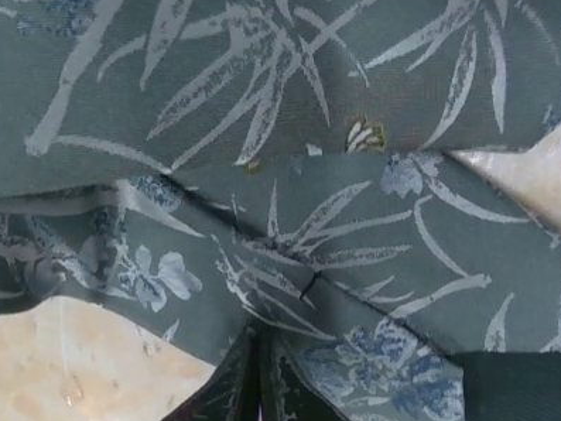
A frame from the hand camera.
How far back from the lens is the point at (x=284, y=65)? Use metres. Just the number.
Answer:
0.113
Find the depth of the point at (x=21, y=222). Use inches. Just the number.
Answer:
5.0
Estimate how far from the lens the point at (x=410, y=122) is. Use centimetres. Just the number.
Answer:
11.8
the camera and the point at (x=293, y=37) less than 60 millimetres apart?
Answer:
nope
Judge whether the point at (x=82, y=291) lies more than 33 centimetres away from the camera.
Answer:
nope
